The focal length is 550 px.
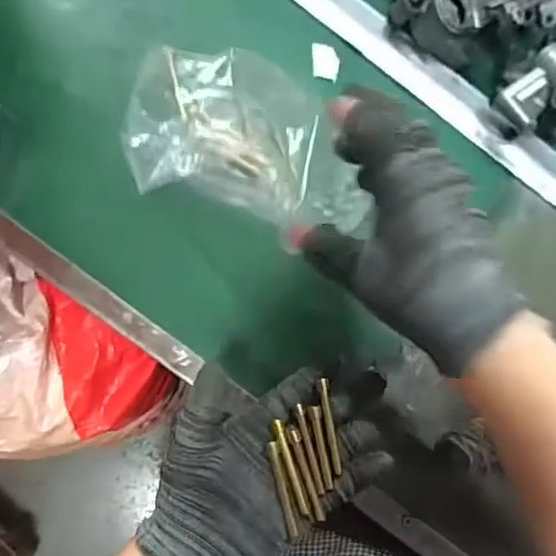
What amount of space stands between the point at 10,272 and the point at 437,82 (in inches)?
15.87

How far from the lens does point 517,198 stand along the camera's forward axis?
460mm

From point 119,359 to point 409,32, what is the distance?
0.362m

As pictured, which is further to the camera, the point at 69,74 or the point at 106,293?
the point at 69,74

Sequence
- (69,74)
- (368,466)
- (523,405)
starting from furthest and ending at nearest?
(69,74)
(368,466)
(523,405)

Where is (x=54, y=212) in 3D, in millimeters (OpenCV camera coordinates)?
(-178, -46, 456)

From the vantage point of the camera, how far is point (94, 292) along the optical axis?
401 mm

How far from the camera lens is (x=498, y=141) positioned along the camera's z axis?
0.469 meters

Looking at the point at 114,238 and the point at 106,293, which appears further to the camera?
the point at 114,238

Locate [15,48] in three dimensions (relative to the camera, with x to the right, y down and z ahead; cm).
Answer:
(-19.7, -16.3, 45.2)

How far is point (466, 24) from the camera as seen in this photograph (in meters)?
0.468

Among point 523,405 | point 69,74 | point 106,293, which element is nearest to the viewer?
point 523,405

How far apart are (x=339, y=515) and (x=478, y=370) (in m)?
0.219

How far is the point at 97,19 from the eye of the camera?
466 mm

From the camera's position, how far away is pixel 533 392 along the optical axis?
256 mm

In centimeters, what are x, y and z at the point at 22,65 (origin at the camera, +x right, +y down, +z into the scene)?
(-19.1, -15.0, 44.9)

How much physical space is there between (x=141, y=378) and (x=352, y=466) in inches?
10.23

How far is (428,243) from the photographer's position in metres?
0.260

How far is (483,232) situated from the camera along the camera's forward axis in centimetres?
27.6

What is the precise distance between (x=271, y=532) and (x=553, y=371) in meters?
0.177

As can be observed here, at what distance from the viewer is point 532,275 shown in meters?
0.462

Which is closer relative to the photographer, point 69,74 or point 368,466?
point 368,466

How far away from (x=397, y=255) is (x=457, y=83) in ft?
0.893
